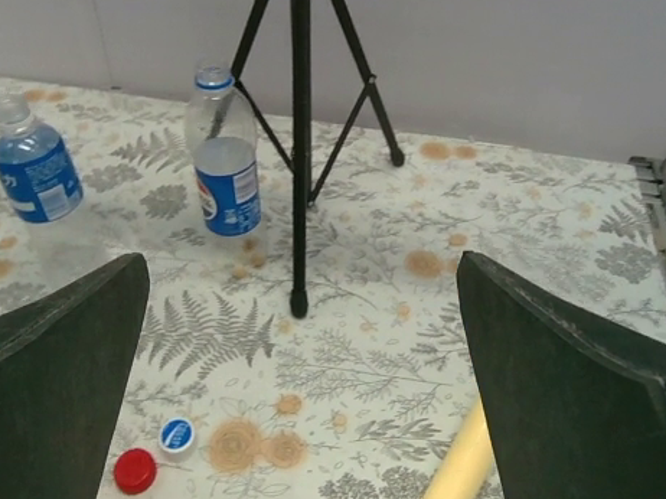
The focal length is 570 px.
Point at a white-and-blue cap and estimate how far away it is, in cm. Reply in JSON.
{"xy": [179, 434], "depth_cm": 45.0}
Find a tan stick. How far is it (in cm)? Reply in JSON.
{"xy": [459, 475], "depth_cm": 41.0}
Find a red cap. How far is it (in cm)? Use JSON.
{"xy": [136, 469], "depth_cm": 43.4}
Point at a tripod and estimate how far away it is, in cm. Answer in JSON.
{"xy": [300, 56], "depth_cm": 47.6}
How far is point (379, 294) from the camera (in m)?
0.572
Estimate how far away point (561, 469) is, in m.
0.089
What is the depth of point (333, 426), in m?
0.470
